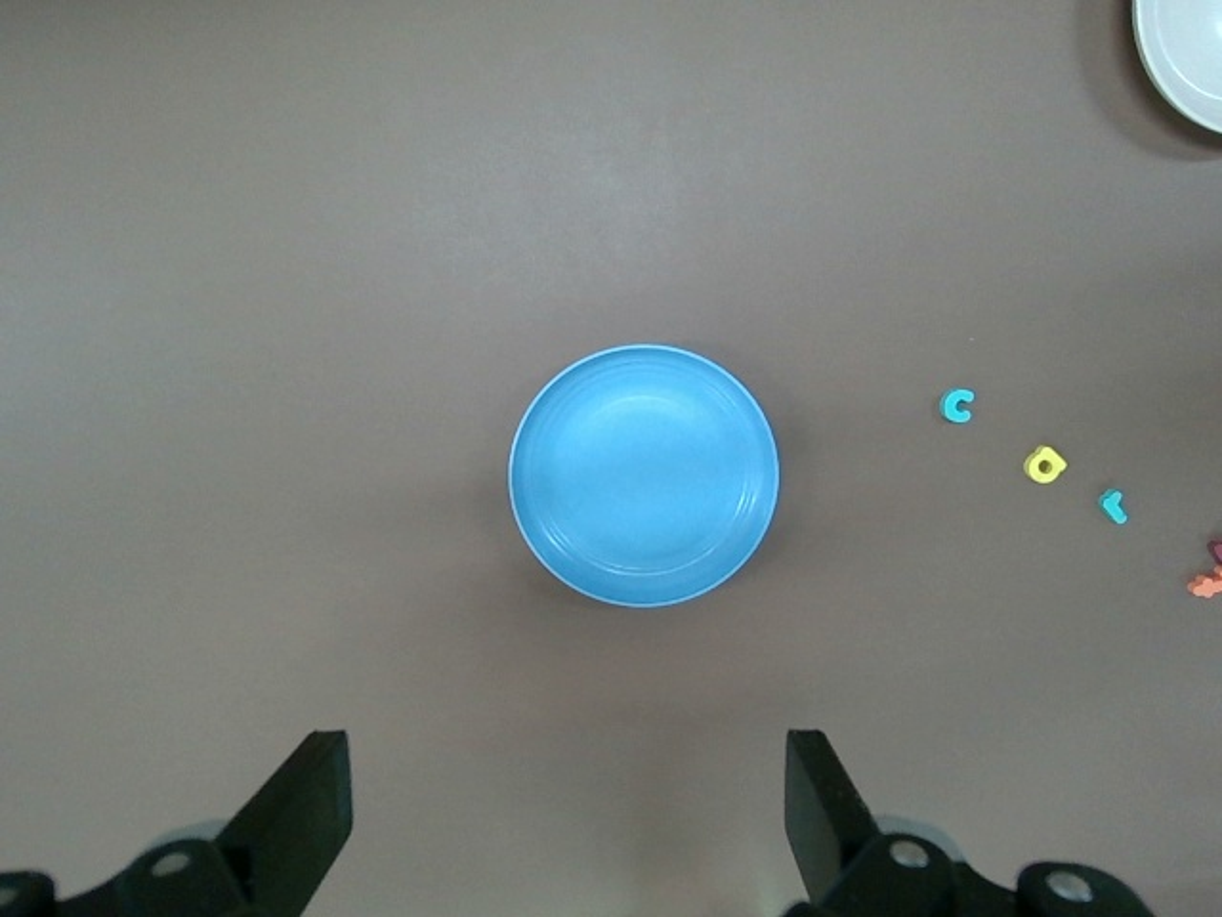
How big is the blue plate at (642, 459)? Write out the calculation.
Physical span: about 19.5 cm
Edge pixels: (510, 476), (778, 476)
Span in pixels = 778 - 510 = 268 px
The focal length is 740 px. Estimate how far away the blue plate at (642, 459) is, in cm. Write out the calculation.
Depth = focal length * physical span / span in pixels = 740 * 19.5 / 268 = 53.8 cm
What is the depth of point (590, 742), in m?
0.611
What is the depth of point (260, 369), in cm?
54.8
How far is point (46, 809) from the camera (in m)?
0.626
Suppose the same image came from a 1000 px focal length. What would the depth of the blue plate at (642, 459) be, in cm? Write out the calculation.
Depth = focal length * physical span / span in pixels = 1000 * 19.5 / 268 = 72.8 cm
